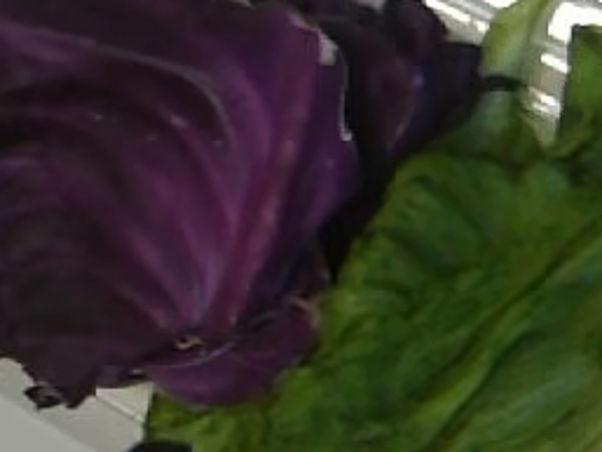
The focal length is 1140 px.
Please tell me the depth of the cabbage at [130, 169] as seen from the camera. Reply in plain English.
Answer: 204mm or so.
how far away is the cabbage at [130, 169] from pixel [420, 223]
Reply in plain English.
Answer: Approximately 52mm.
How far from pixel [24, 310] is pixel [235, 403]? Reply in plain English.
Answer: Approximately 42mm.
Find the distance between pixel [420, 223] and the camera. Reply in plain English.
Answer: Around 195mm.
